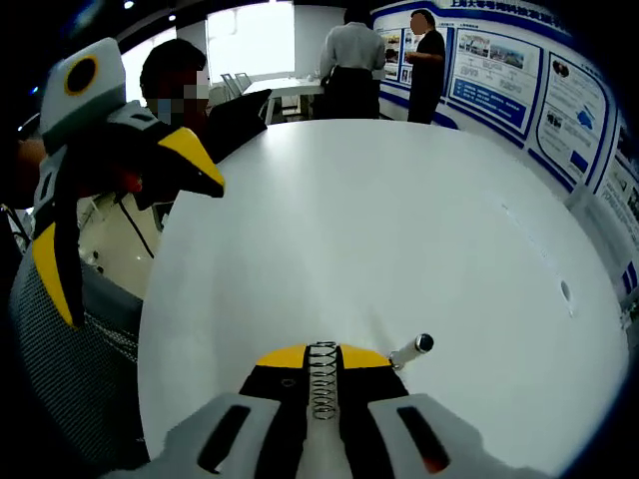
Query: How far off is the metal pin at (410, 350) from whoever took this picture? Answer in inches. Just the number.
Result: 4.2
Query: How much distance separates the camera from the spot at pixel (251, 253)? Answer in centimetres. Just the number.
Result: 21.5
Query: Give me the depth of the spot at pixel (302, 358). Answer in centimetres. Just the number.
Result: 8.4
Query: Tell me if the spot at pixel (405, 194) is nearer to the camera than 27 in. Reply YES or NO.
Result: YES.
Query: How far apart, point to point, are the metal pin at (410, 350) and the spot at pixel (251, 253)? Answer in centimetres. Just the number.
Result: 17.7
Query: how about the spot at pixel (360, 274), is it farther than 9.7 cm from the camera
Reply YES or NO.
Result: YES.
